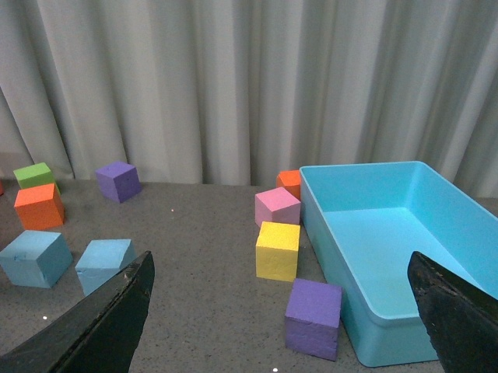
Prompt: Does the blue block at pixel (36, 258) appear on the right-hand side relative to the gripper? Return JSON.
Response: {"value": false}

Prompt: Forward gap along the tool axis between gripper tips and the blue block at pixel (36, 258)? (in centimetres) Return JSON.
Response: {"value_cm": 23.9}

